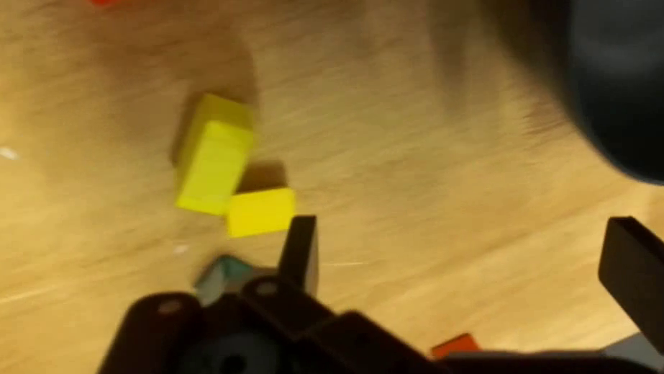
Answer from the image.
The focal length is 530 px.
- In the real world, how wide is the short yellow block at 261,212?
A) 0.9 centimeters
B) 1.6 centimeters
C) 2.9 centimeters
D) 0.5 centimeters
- C
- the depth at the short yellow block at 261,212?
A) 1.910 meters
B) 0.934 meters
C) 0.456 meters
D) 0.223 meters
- D
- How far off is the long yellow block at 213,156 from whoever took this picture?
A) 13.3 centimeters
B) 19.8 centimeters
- B
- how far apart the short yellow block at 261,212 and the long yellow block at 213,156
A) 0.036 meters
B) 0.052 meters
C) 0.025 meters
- A
